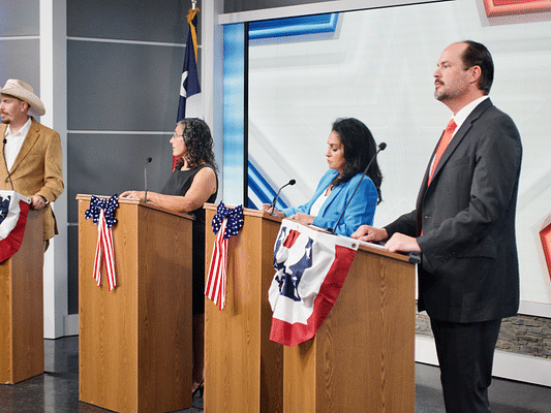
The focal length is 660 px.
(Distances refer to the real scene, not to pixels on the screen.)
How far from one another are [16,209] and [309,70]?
7.89ft

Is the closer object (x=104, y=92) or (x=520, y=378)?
(x=520, y=378)

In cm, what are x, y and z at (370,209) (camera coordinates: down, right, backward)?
(1, 46, -314)

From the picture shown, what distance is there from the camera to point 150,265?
331 centimetres

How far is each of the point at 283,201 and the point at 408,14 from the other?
5.61 ft

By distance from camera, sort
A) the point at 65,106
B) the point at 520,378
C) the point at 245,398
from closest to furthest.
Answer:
the point at 245,398 → the point at 520,378 → the point at 65,106

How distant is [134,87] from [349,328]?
376cm

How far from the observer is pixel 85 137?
520 centimetres

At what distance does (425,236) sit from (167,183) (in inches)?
79.8

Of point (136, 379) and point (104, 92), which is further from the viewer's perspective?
point (104, 92)

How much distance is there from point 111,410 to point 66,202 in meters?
2.19

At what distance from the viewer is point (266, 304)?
9.49 feet

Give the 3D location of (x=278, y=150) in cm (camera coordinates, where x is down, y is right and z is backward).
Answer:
(-45, 3, -526)

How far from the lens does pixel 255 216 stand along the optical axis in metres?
2.88

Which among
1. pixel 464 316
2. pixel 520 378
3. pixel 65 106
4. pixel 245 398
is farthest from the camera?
pixel 65 106

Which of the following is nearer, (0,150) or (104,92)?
(0,150)

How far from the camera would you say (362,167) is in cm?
323

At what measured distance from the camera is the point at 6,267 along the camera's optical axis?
3.91 metres

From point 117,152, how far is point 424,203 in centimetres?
352

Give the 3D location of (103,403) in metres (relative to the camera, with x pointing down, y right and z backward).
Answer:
(1.03, -0.90, -3.44)

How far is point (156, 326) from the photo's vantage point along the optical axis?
335 cm

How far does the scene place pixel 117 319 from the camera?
3363mm

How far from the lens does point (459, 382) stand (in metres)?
2.12
